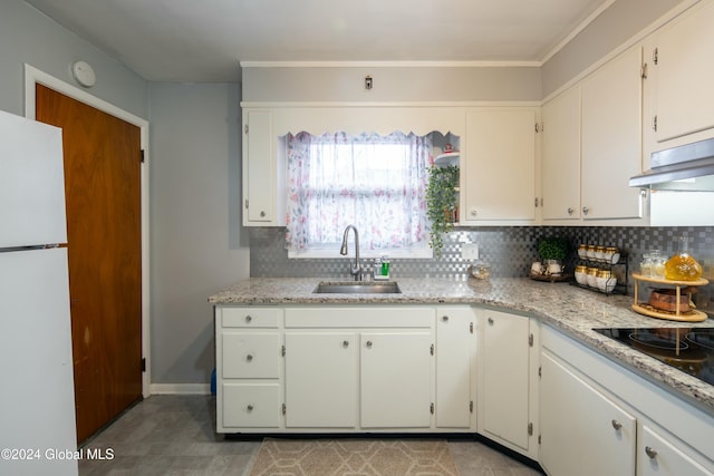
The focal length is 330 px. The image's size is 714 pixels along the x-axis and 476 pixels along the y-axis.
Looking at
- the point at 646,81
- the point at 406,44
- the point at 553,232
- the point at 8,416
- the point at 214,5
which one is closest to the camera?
the point at 8,416

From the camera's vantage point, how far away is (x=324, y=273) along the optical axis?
2566 mm

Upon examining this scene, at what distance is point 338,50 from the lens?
7.02 feet

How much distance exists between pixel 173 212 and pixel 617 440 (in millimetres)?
2923

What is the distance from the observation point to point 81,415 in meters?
2.00

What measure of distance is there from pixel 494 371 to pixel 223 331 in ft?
5.16

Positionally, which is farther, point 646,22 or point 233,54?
point 233,54

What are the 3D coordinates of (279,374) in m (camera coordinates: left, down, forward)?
(0.46, 0.80, 1.94)

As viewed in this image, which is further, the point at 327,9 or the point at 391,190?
the point at 391,190

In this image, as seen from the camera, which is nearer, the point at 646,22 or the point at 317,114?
the point at 646,22

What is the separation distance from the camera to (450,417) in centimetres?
195

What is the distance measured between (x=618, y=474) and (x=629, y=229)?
1.32 meters

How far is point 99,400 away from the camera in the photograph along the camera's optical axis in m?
2.13

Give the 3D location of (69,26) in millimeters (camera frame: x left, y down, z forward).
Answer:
(1655, -1221, 1904)

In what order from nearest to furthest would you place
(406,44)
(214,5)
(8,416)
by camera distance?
1. (8,416)
2. (214,5)
3. (406,44)

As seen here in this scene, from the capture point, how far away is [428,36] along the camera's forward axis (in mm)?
1984

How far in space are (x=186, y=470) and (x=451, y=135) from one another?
2.69m

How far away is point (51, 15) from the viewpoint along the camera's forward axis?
71.0 inches

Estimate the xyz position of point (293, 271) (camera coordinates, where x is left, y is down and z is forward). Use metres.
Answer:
(0.49, 0.26, 2.58)

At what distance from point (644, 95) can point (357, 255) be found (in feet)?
5.68

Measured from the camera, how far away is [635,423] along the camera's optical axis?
1.07m

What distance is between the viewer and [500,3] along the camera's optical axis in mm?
1706

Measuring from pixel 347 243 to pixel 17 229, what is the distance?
170 cm
